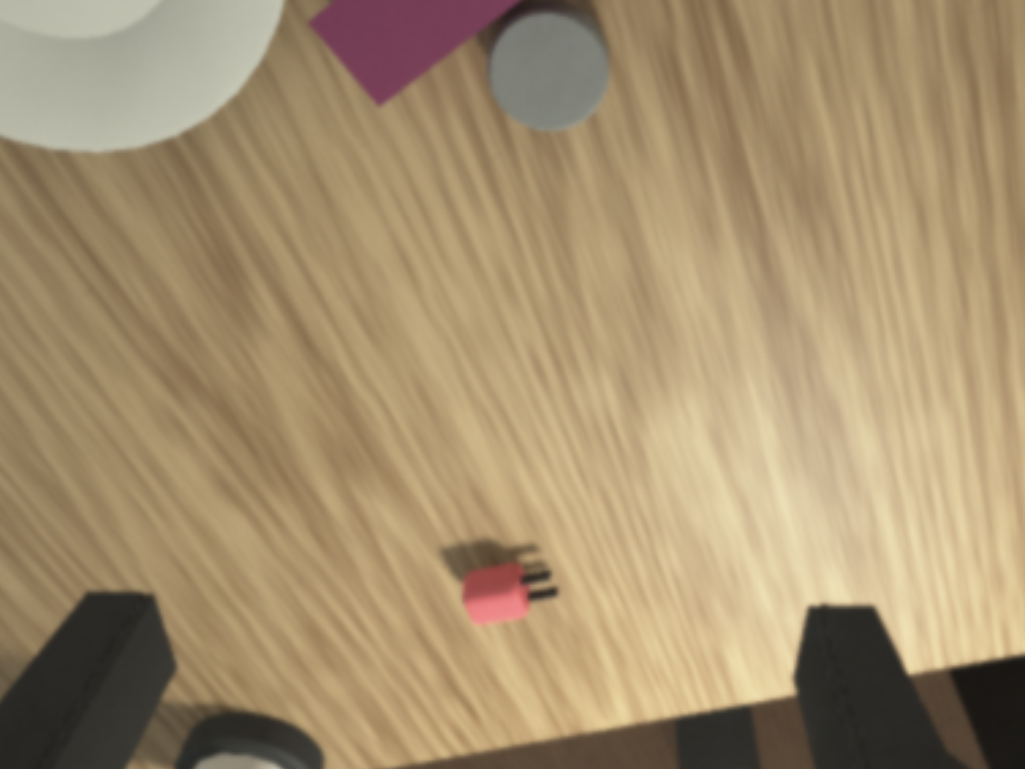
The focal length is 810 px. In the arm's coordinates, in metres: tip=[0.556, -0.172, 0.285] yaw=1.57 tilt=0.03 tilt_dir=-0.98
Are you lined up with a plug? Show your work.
Plug: at (504, 593)
Where the gripper would land: (565, 121)
Error right in the image ≈ -0.029 m
Error up in the image ≈ -0.246 m
Image right, in the arm's axes = (cos(yaw), sin(yaw)) = (cos(1.57), sin(1.57)) = (0.001, 1.000)
Image up, in the arm's axes = (-sin(yaw), cos(yaw)) = (-1.000, 0.001)
Move = error right * image right + error up * image up = -0.029 * (0.001, 1.000) + (-0.246) * (-1.000, 0.001) = (0.246, -0.029) m
New position = tip + move = (0.556, -0.172) + (0.246, -0.029) = (0.802, -0.201) m
Length of the move = sqrt(0.246^2 + (-0.029)^2) = 0.248 m
Lined up (within 0.02 m)? 0.248 >= 0.02, so no
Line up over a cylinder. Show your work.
Cylinder: at (547, 66)
Where the gripper would land: (565, 121)
Error right in the image ≈ -0.005 m
Error up in the image ≈ 0.026 m
Image right, in the arm's axes = (cos(yaw), sin(yaw)) = (cos(1.57), sin(1.57)) = (0.001, 1.000)
Image up, in the arm's axes = (-sin(yaw), cos(yaw)) = (-1.000, 0.001)
Move = error right * image right + error up * image up = -0.005 * (0.001, 1.000) + 0.026 * (-1.000, 0.001) = (-0.026, -0.005) m
New position = tip + move = (0.556, -0.172) + (-0.026, -0.005) = (0.530, -0.177) m
Length of the move = sqrt((-0.026)^2 + (-0.005)^2) = 0.026 m
Lined up before moving (within 0.02 m)? 0.026 >= 0.02, so no
